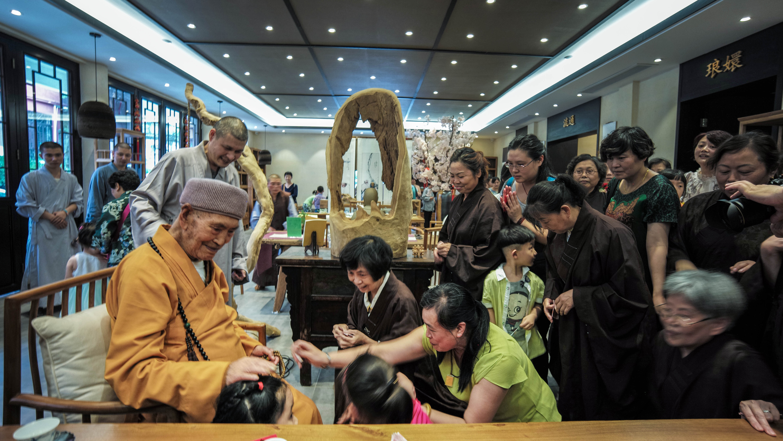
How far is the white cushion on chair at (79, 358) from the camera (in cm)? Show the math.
Opposite edges: (102, 303), (102, 401)
True size ~ 30.3 cm
Size in pixels = 401 - 303 = 98 px
Focal length ~ 400 px
Depth = focal length * true size / size in pixels = 400 * 30.3 / 98 = 123.7 cm
